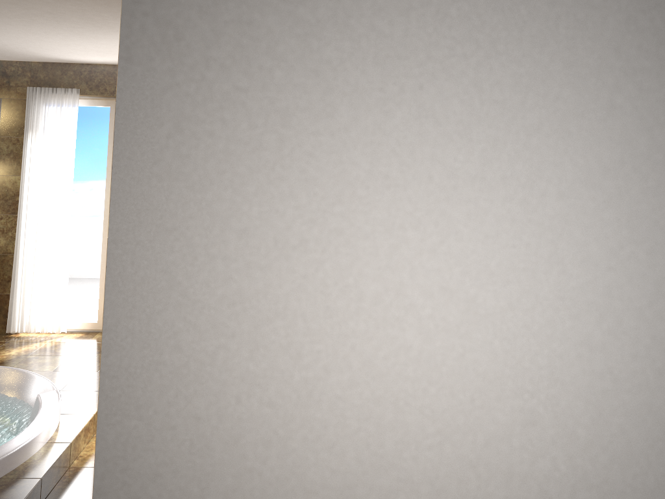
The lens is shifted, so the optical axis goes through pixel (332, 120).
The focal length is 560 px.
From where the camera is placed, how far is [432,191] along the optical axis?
5.03 ft

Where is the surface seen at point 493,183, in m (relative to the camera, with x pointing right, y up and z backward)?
(0.44, -0.17, -1.54)

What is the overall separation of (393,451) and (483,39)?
1.13m

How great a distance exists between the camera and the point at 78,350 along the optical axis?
4.72 meters

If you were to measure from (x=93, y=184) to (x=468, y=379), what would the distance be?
19.4 meters

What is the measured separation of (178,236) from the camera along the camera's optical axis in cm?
149

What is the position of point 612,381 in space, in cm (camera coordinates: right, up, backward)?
(76, -71, -152)

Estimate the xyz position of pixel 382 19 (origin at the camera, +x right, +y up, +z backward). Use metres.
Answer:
(0.14, 0.28, -1.56)

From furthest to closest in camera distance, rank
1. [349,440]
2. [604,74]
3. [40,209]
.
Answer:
[40,209], [604,74], [349,440]

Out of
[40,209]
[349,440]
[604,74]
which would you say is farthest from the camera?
[40,209]

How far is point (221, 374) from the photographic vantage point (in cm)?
147

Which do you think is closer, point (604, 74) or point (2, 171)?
point (604, 74)

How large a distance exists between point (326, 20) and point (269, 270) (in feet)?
2.28

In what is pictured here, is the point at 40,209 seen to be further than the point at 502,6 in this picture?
Yes

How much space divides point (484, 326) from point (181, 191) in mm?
893

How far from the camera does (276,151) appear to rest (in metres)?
1.52

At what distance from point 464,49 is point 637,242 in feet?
2.35

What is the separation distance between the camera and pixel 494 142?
1.55m

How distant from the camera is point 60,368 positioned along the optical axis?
4305 mm

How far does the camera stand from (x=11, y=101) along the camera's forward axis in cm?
523

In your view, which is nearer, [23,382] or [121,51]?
[121,51]

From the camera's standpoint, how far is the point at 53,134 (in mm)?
5221

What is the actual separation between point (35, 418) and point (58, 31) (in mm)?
2432
